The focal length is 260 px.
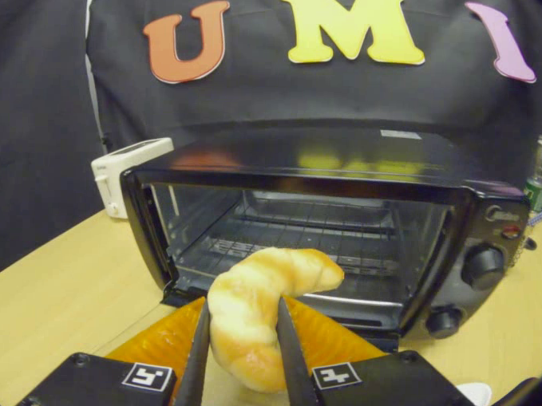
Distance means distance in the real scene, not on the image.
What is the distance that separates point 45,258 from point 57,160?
53.5 cm

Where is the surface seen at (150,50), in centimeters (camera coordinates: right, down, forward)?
(-38.7, -58.9, 64.6)

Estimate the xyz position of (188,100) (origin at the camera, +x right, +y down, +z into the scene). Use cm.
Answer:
(-24.1, -35.5, 68.7)

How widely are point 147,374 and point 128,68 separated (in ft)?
3.217

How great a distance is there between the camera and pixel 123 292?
0.996 feet

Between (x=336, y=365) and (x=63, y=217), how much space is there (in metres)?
1.029

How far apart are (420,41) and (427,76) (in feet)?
0.391

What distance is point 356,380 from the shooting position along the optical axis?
0.198 feet

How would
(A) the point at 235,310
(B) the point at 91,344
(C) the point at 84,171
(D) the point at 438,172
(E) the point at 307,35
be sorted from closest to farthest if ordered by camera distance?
(A) the point at 235,310 < (D) the point at 438,172 < (B) the point at 91,344 < (E) the point at 307,35 < (C) the point at 84,171

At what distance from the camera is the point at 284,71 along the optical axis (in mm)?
593

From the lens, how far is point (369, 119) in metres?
0.583

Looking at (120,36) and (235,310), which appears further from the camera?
(120,36)

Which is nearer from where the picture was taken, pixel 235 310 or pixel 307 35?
pixel 235 310

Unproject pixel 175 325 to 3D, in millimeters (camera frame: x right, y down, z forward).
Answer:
(-45, 68, 105)

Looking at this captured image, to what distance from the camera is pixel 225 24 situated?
1.825 ft

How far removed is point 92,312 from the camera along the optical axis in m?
0.260

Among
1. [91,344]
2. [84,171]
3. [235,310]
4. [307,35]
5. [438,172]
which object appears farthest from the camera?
[84,171]

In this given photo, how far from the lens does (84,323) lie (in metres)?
0.238

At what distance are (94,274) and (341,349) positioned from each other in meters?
0.410

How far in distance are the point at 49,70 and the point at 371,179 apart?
3.480ft

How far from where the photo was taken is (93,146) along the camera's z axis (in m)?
0.793

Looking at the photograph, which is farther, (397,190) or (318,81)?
(318,81)

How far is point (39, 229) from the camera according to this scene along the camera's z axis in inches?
25.63
